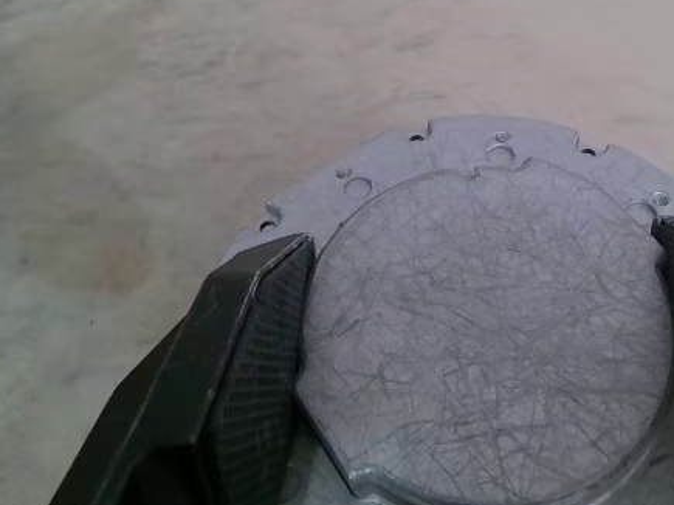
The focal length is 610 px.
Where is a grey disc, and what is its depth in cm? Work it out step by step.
Pixel: (487, 372)
Opposite edges: (305, 366), (670, 322)
Size in the image = √((670 − 305)² + (366 − 322)²) = 368 px
Physical size ≈ 5.3 cm
Depth = focal length × physical size / size in the image = 610 × 5.3 / 368 = 8.8 cm
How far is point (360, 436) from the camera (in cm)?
7.9
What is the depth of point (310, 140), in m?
0.155
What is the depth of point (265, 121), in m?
0.158
